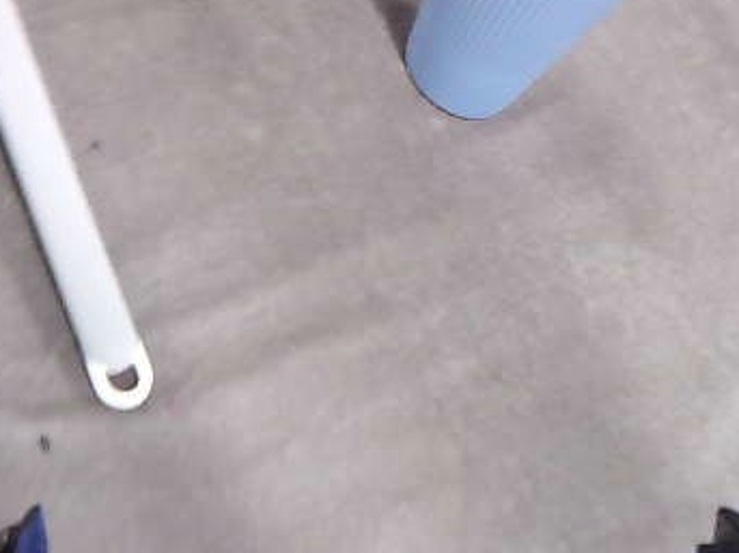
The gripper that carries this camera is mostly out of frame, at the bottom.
Find the left/right offset of the handle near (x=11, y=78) relative to the tips of the gripper. (Unit: m) Round it. left by 0.13
How far to go forward till I'm level with the handle? (Unit: m) Round it. Digits only. 0.25
In the end effector frame, what up/down move lines me up with the handle? (Unit: m) Round it. up by 0.04
